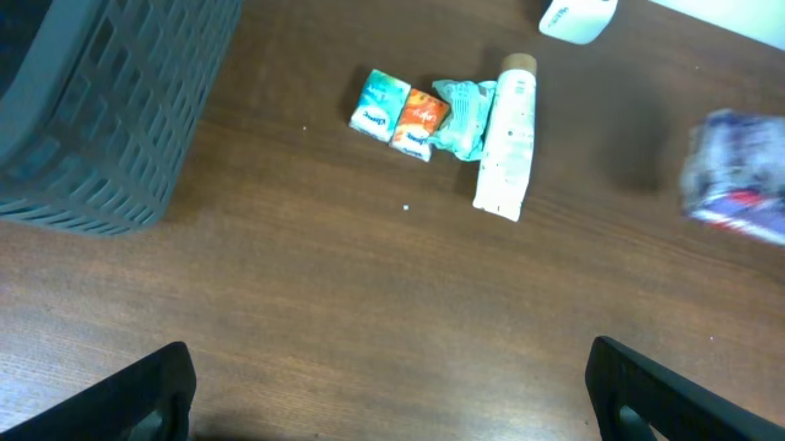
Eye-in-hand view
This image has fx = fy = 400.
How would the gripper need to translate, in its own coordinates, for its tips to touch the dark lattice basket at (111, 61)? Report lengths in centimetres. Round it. left by 16, then up by 6, then forward by 17
